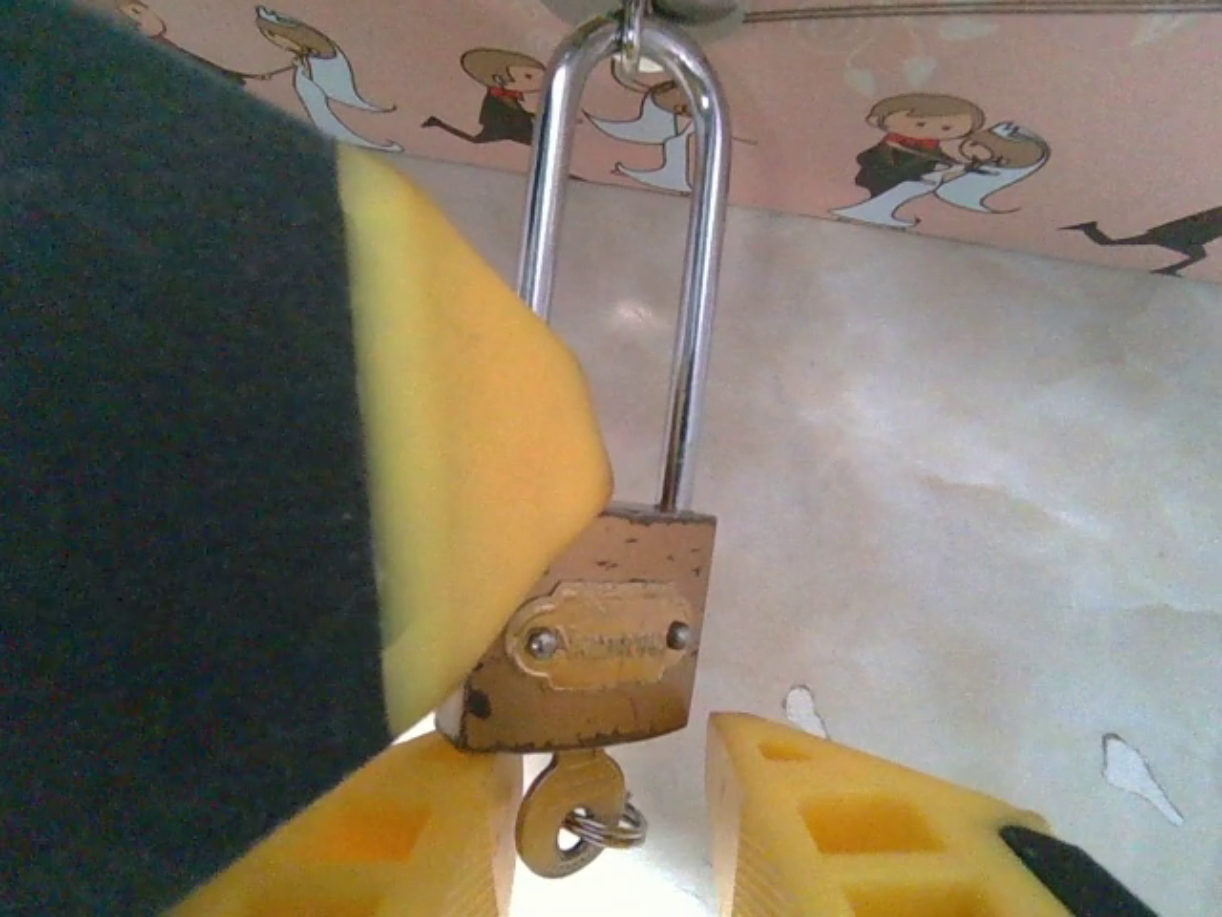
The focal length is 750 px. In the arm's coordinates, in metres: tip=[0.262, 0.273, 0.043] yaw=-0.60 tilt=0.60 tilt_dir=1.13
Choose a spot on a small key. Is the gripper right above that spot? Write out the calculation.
Small key: pixel (568, 814)
Going straight down, the gripper lands at: (616, 750)
Error right in the image ≈ -0.005 m
Error up in the image ≈ -0.006 m
Image right, in the arm's axes = (cos(yaw), sin(yaw)) = (cos(-0.60), sin(-0.60)) = (0.825, -0.565)
Image up, in the arm's axes = (-sin(yaw), cos(yaw)) = (0.565, 0.825)
Move = error right × image right + error up × image up = -0.005 × (0.825, -0.565) + (-0.006) × (0.565, 0.825) = (-0.008, -0.002) m
Target = tip + move = (0.262, 0.273) + (-0.008, -0.002) = (0.254, 0.271) m
Distance to move = √((-0.008)² + (-0.002)²) = 0.008 m
Lined up (within 0.02 m)? 0.008 < 0.02, so yes
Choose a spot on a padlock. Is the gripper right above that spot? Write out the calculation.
Padlock: pixel (596, 633)
Going straight down, the gripper lands at: (616, 750)
Error right in the image ≈ -0.001 m
Error up in the image ≈ 0.016 m
Image right, in the arm's axes = (cos(yaw), sin(yaw)) = (cos(-0.60), sin(-0.60)) = (0.825, -0.565)
Image up, in the arm's axes = (-sin(yaw), cos(yaw)) = (0.565, 0.825)
Move = error right × image right + error up × image up = -0.001 × (0.825, -0.565) + 0.016 × (0.565, 0.825) = (0.008, 0.014) m
Target = tip + move = (0.262, 0.273) + (0.008, 0.014) = (0.270, 0.287) m
Distance to move = √(0.008² + 0.014²) = 0.016 m
Lined up (within 0.02 m)? 0.016 < 0.02, so yes
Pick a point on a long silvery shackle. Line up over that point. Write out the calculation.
Long silvery shackle: pixel (694, 287)
Going straight down, the gripper lands at: (616, 750)
Error right in the image ≈ 0.010 m
Error up in the image ≈ 0.055 m
Image right, in the arm's axes = (cos(yaw), sin(yaw)) = (cos(-0.60), sin(-0.60)) = (0.825, -0.565)
Image up, in the arm's axes = (-sin(yaw), cos(yaw)) = (0.565, 0.825)
Move = error right × image right + error up × image up = 0.010 × (0.825, -0.565) + 0.055 × (0.565, 0.825) = (0.039, 0.040) m
Target = tip + move = (0.262, 0.273) + (0.039, 0.040) = (0.301, 0.313) m
Distance to move = √(0.039² + 0.040²) = 0.056 m
Lined up before moving (within 0.02 m)? 0.056 ≥ 0.02, so no
